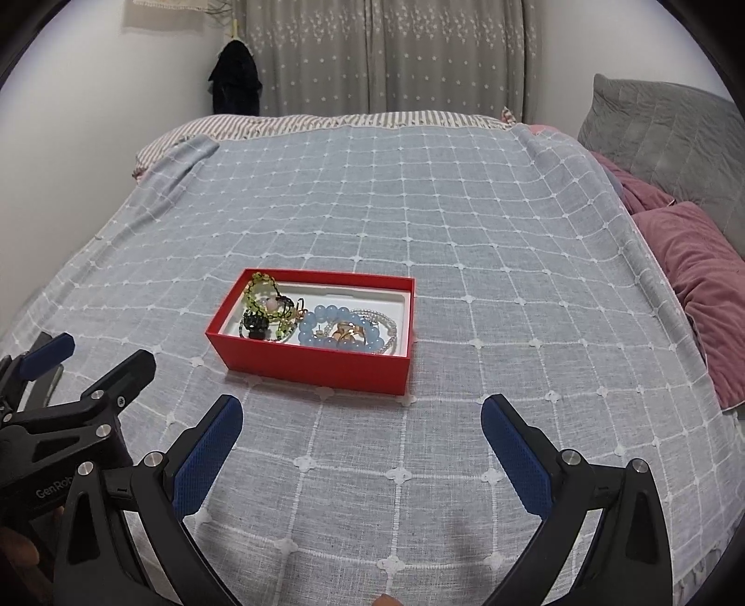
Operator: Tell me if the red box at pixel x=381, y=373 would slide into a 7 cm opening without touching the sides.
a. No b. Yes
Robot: a
